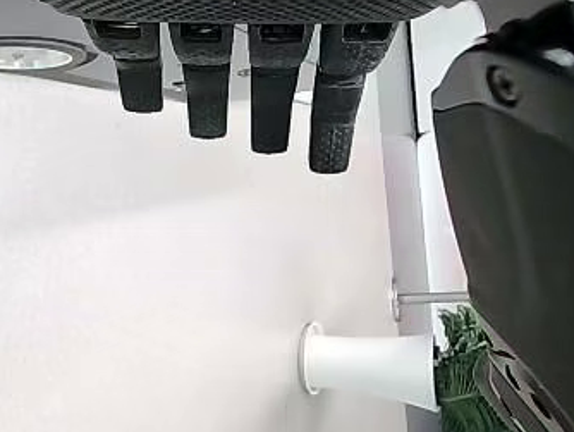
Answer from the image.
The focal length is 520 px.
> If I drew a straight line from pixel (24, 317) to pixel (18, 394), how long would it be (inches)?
It comes to 4.6 inches.
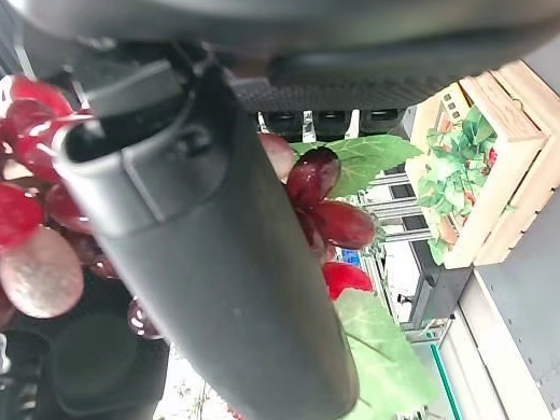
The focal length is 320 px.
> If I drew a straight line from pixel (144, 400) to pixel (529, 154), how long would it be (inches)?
It comes to 22.6 inches.
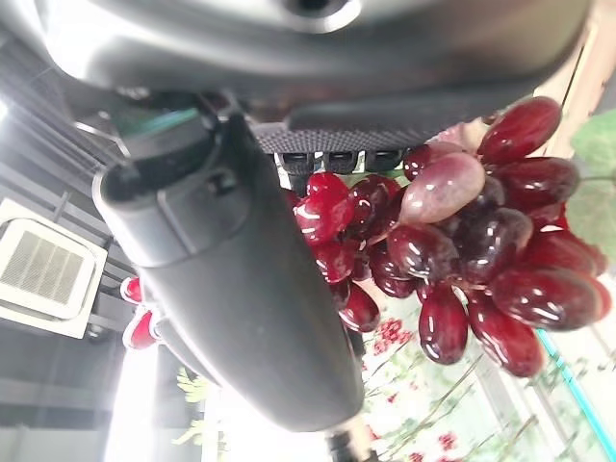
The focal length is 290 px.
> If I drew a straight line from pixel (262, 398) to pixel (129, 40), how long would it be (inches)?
It comes to 3.1 inches.
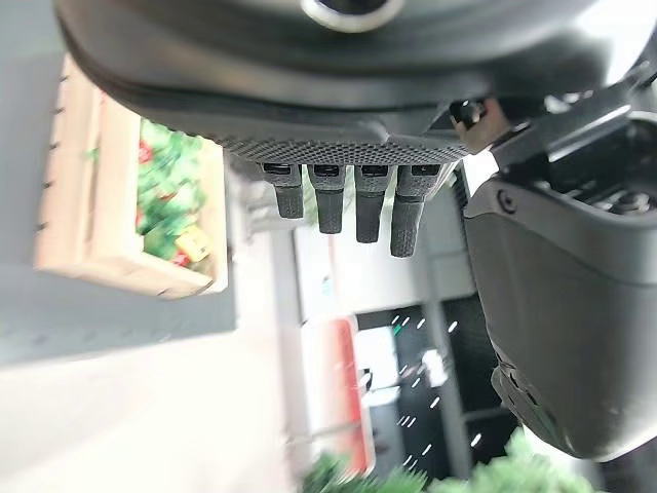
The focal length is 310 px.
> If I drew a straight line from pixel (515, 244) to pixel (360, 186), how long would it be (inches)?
It comes to 3.3 inches.
